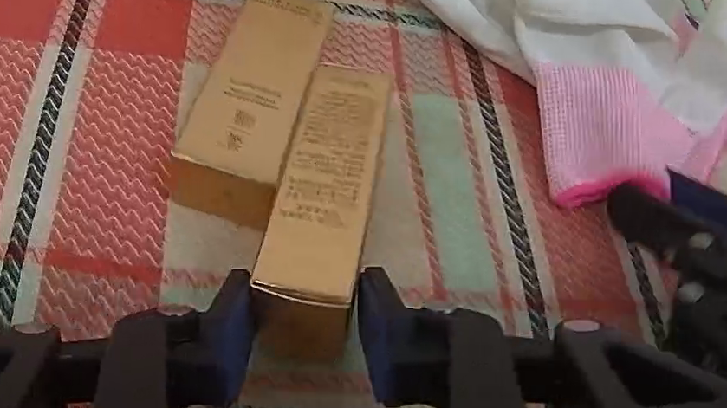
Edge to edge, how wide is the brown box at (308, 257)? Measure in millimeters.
That'd be about 22 mm.
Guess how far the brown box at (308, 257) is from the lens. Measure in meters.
Approximately 0.142 m.
